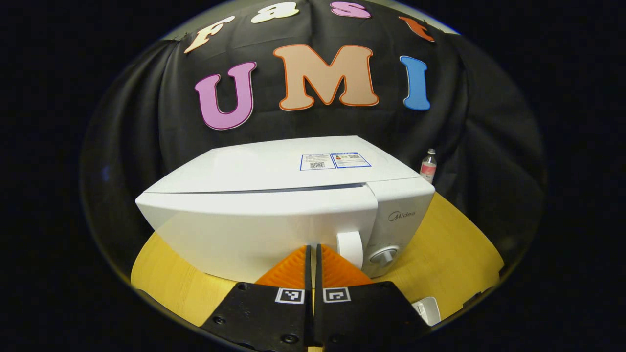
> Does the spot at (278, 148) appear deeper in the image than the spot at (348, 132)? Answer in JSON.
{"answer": false}
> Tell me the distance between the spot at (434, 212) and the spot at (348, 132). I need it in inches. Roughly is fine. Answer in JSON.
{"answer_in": 17}
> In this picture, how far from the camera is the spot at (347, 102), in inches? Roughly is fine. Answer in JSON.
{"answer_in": 18}
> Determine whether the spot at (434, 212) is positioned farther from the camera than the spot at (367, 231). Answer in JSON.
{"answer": true}
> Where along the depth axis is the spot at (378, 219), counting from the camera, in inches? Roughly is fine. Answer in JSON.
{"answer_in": 5}
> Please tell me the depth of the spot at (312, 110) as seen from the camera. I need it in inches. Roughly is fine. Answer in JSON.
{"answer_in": 19}
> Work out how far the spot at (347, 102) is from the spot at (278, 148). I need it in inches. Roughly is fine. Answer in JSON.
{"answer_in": 14}
